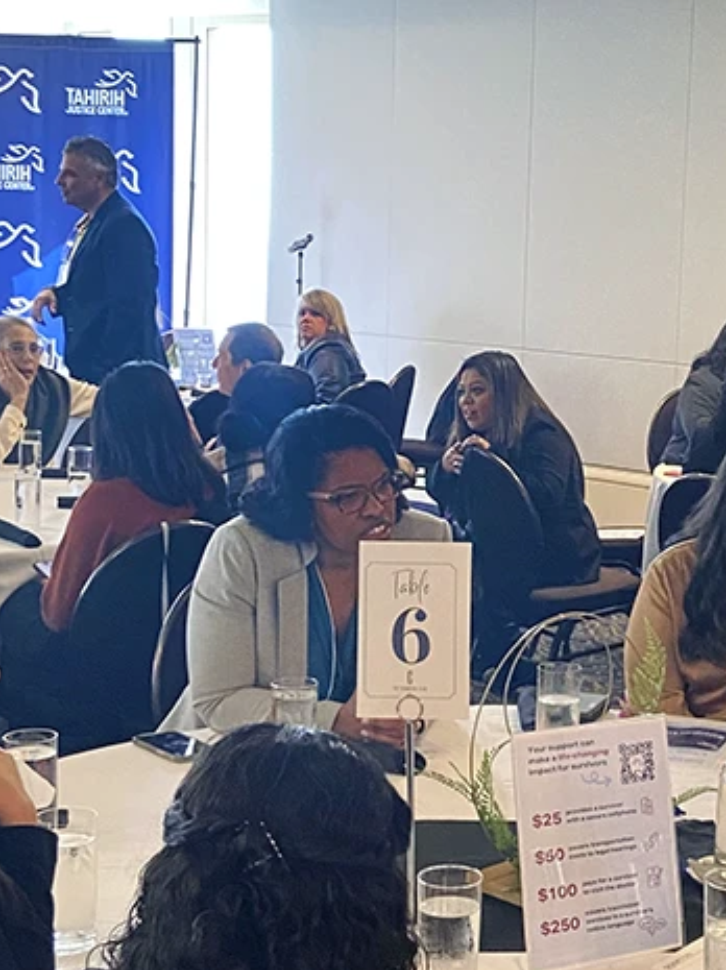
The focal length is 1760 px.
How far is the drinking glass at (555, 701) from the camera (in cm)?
253.5
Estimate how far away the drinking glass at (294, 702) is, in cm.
251.2
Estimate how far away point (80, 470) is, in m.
5.414
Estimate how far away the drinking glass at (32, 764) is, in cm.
226.6
